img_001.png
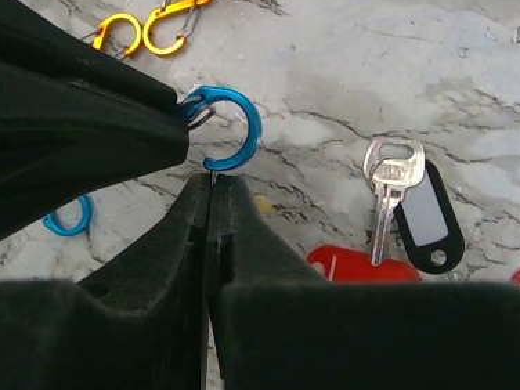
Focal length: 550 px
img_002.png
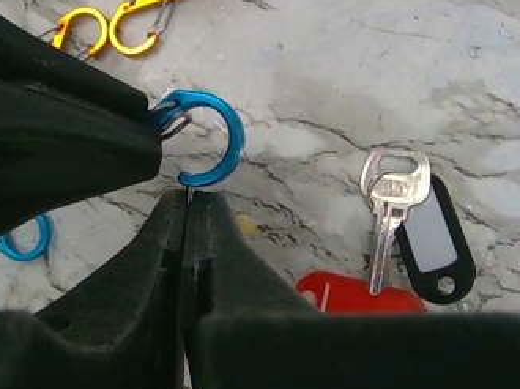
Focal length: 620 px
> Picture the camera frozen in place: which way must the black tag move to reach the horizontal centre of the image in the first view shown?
left
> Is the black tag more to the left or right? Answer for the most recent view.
right
